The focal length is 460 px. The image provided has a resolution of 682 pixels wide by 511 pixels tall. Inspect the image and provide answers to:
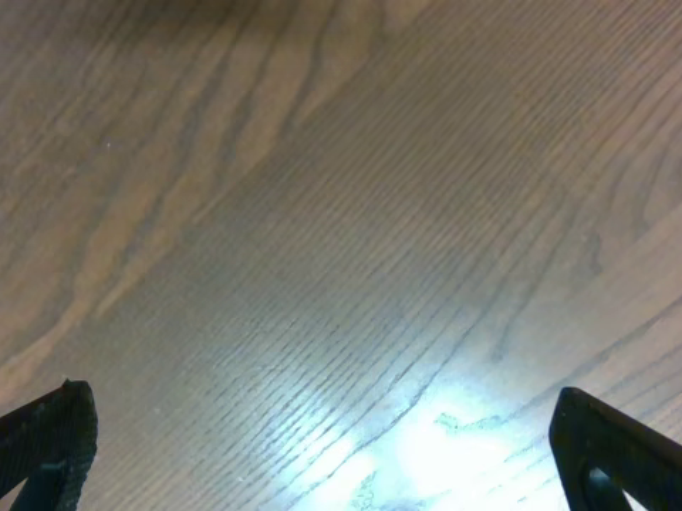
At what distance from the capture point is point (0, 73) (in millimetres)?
228

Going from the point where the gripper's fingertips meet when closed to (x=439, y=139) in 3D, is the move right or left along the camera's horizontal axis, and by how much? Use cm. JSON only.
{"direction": "right", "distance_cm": 5.8}

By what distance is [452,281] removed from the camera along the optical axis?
0.267m

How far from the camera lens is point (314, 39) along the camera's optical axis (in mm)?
239

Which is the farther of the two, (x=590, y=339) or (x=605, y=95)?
(x=590, y=339)

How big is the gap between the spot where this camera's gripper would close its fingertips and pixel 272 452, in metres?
0.201

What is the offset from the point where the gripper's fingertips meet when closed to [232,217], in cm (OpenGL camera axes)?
(-5.6, 5.5, -15.5)

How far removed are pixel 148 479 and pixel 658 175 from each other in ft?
1.136

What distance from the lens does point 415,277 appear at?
0.265 meters

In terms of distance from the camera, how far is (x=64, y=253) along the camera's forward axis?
0.245 meters

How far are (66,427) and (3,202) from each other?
0.692 ft

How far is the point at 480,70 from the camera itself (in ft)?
0.818

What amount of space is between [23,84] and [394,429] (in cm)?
28.0

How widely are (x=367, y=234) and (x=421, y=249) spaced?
0.104 ft

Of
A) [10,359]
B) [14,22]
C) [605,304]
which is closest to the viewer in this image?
[14,22]

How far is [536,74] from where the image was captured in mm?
252

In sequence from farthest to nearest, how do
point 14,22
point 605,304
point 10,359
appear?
point 605,304 → point 10,359 → point 14,22

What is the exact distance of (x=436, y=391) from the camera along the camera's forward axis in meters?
0.277

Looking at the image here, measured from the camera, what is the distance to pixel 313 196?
0.827ft

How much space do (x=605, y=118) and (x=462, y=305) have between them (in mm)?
131

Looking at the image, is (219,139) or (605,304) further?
(605,304)

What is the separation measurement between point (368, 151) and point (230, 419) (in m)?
0.174

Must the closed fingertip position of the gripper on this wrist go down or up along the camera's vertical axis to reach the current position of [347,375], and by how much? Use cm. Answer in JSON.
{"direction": "down", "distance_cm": 3.6}

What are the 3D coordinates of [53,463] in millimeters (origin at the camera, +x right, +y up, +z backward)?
(-52, -37, -80)

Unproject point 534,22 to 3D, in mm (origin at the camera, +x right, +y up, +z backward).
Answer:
(103, 125, -248)

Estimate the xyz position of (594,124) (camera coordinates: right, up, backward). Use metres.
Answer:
(0.140, 0.073, -0.259)
